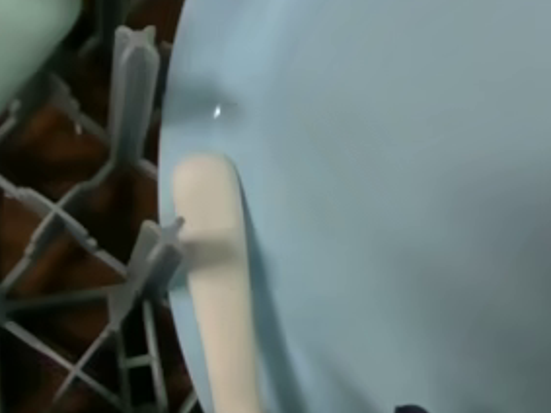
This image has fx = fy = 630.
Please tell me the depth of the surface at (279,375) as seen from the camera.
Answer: 7.0 in
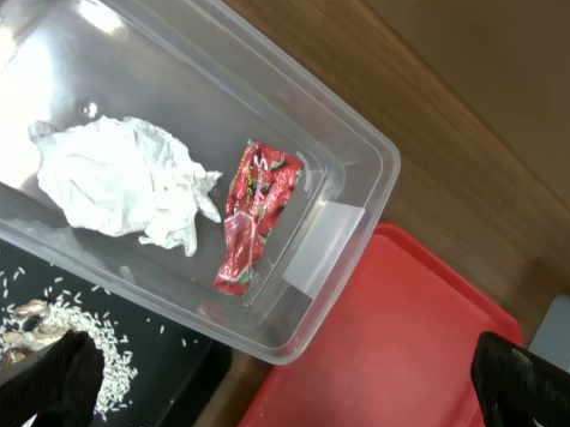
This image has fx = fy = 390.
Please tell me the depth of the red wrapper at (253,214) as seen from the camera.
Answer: 13.6 in
